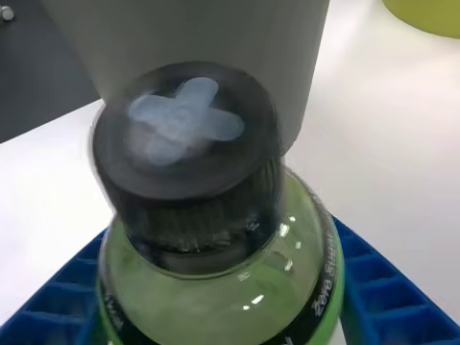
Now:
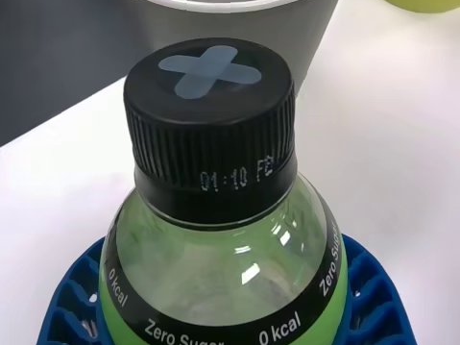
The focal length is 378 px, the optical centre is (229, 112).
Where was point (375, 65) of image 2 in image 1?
[406, 97]
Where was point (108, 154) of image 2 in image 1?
[17, 209]
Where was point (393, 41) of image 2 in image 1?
[428, 69]
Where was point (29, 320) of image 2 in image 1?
out of view
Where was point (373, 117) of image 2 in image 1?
[410, 164]
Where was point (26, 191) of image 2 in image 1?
out of view
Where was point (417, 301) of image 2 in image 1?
out of view
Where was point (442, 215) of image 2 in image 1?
out of view
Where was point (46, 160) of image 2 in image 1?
out of view
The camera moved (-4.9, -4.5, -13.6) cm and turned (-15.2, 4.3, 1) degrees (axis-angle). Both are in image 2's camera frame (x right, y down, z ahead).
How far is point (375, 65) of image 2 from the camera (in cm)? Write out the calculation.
Same point in image 1: (406, 97)
Lens distortion: small
Without the rotation = (406, 97) rotated by (15.2, -4.3, -1) degrees = (379, -8)
Parallax in y = -8 - 65 = -73 px
Pixels from centre = -8 - 112 = -120 px
Depth = (focal length * move down - pixels from centre * move ahead) / parallax = (378 * (-4.5) - (-120) * (-13.6)) / (-73) = (-1701 - 1632) / (-73) = -3333 / (-73) = 45.7 cm
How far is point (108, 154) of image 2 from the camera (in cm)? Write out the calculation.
Same point in image 1: (17, 209)
Lens distortion: small
Without the rotation = (17, 209) rotated by (15.2, -4.3, -1) degrees = (-13, 113)
Parallax in x = -13 - 108 = -121 px
Pixels from centre = -13 - 229 = -242 px
Depth = (focal length * move right - pixels from centre * move ahead) / parallax = (378 * (-4.9) - (-242) * (-13.6)) / (-121) = (-1852.2 - 3291.2) / (-121) = -5143.4 / (-121) = 42.5 cm
